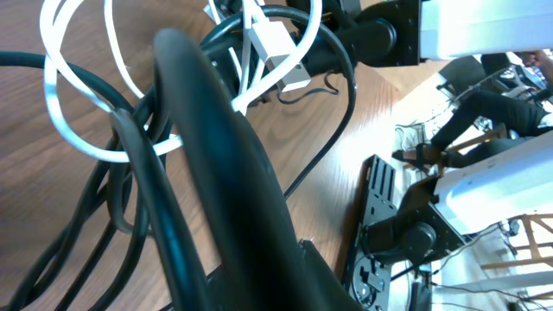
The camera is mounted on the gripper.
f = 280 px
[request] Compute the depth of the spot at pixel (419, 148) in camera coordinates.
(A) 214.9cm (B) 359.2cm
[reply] A
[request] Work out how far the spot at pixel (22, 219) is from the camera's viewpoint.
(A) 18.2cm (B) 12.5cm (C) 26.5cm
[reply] C
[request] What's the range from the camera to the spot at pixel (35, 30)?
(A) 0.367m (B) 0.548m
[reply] A
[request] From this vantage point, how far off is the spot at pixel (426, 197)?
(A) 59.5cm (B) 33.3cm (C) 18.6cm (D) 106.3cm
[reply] B
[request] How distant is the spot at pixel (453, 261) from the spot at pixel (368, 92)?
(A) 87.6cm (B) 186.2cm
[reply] B
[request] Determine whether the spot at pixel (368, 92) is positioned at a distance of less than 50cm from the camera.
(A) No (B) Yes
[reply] A
